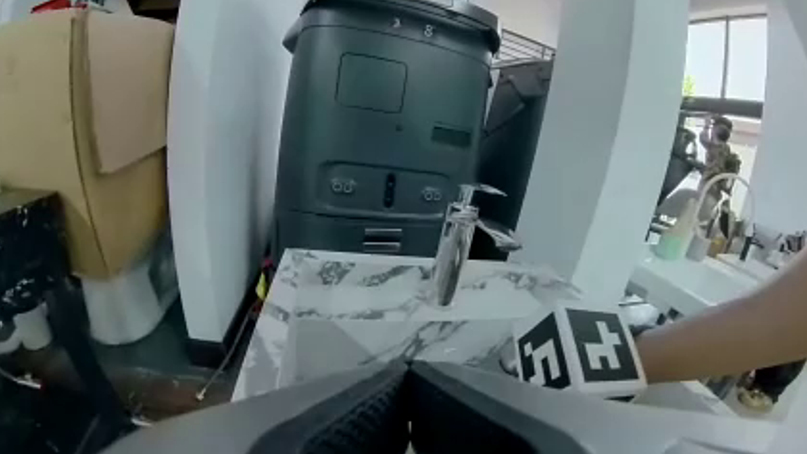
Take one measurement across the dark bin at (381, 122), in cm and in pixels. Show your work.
True span ≈ 52.5 cm
Opposite edges: (282, 114), (484, 126)
Span in pixels = √((484 − 282)² + (126 − 114)²) = 202 px
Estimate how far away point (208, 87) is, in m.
0.487
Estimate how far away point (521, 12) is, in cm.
427.8
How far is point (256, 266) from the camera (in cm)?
98.1
